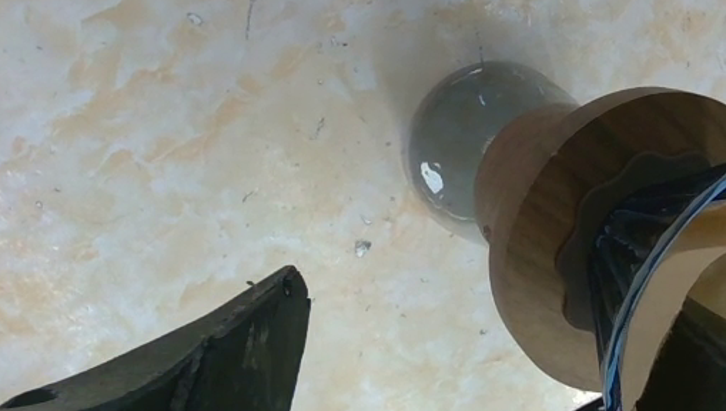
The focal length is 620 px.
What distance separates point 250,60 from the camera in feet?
0.92

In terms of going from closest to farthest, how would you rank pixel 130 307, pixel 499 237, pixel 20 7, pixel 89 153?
pixel 499 237, pixel 20 7, pixel 89 153, pixel 130 307

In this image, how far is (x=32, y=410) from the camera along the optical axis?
0.07 meters

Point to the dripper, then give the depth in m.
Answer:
[546, 220], 0.169 m

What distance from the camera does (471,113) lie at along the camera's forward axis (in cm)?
30.3

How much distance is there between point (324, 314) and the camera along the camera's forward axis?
0.33 meters

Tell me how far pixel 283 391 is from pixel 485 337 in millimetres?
236

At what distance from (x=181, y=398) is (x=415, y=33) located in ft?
0.77

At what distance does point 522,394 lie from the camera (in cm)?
36.6

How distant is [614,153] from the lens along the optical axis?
0.16 metres

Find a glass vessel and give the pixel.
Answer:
(454,140)

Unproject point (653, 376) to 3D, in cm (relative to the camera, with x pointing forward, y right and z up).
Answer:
(11.2, 5.6, -3.3)

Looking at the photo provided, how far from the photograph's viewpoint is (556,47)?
0.994 ft

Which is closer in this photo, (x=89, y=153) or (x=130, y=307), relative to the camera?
(x=89, y=153)

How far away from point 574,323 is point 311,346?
7.09 inches

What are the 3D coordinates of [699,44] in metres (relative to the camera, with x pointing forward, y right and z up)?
(0.316, 0.186, 0.090)

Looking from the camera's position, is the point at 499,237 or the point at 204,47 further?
the point at 204,47

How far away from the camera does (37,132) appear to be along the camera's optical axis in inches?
10.86

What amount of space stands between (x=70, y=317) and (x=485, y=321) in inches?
8.09
